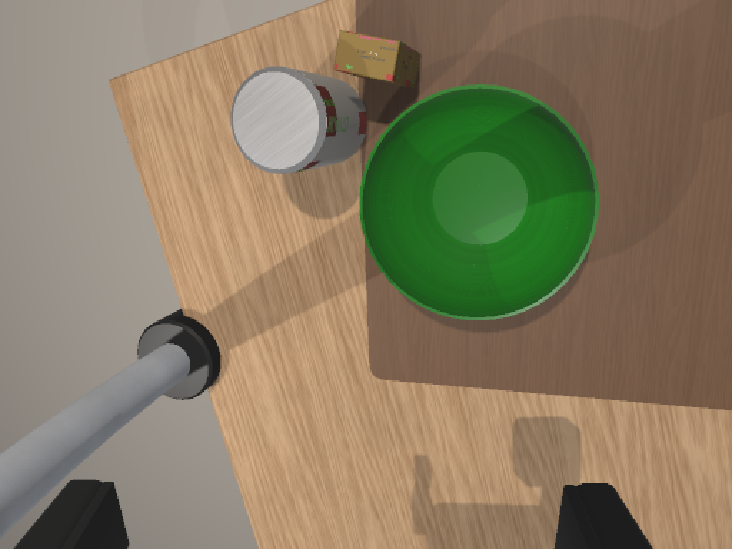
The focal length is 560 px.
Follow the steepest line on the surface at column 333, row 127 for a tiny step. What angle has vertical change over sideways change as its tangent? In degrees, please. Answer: 90°
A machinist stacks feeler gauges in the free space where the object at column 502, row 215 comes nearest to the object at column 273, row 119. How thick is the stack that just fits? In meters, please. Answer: 0.024 meters
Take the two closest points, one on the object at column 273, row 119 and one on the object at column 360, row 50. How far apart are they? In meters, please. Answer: 0.012 meters
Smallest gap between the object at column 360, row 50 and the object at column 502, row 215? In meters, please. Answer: 0.019 meters
